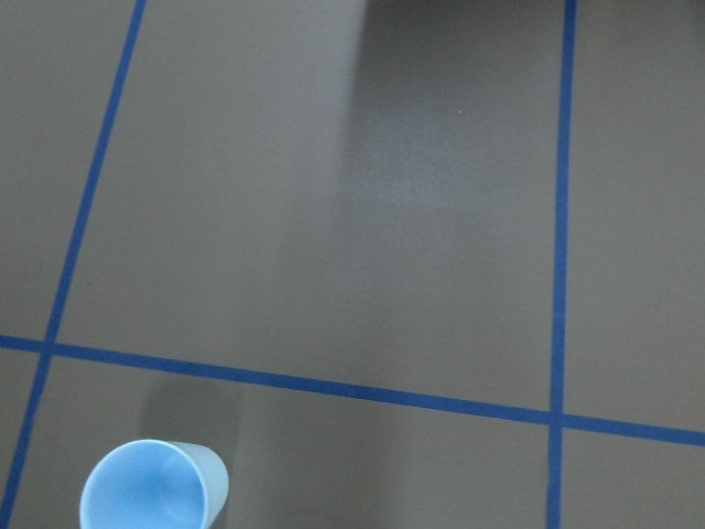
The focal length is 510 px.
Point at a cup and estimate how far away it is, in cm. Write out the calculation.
Position in the image: (152, 484)
Endpoints: (86, 484), (228, 484)
Apparent size = 228 - 86 = 142 px
True size ≈ 9.8 cm
Distance from the camera = focal length × true size / apparent size = 510 × 9.8 / 142 = 35.2 cm
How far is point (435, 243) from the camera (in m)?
0.414
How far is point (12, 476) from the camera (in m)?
0.387
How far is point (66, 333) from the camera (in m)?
0.410
